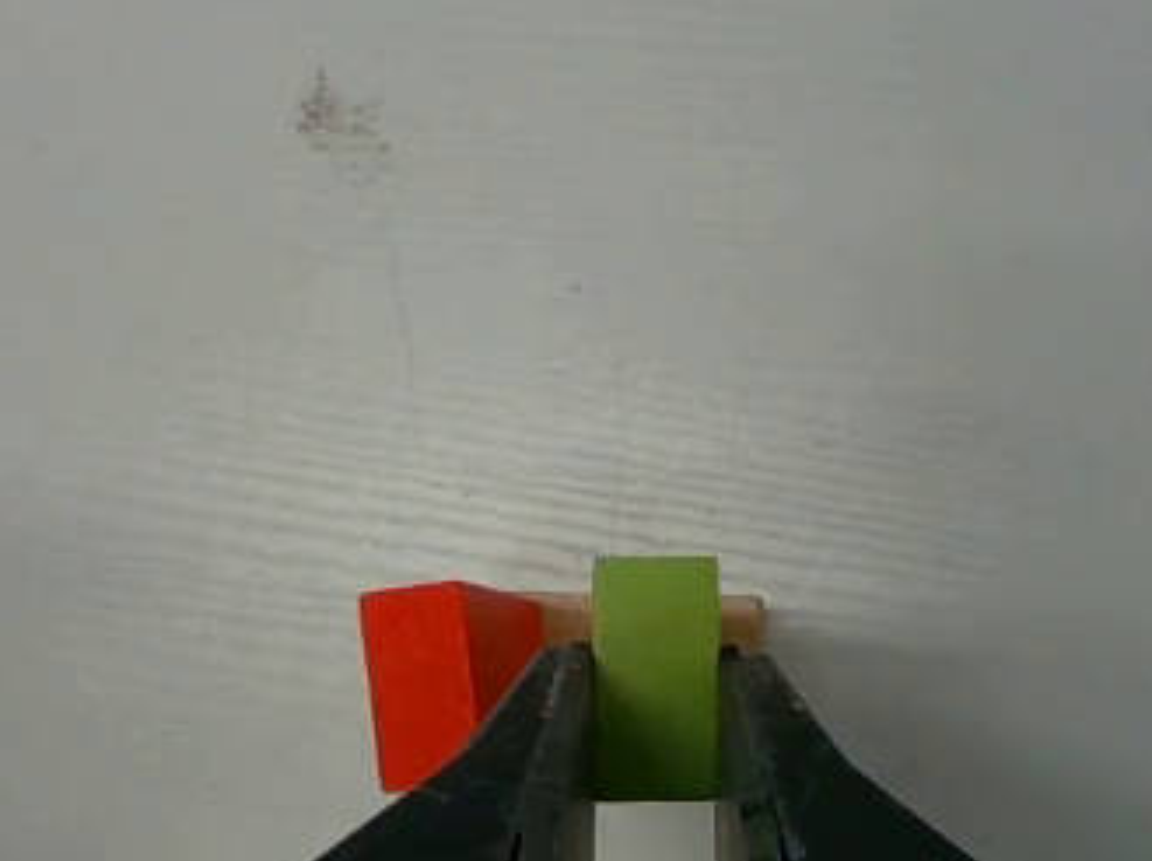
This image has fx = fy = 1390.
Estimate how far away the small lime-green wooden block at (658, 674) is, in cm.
14.4
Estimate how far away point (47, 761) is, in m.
0.243
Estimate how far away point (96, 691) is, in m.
0.244
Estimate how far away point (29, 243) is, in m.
0.255
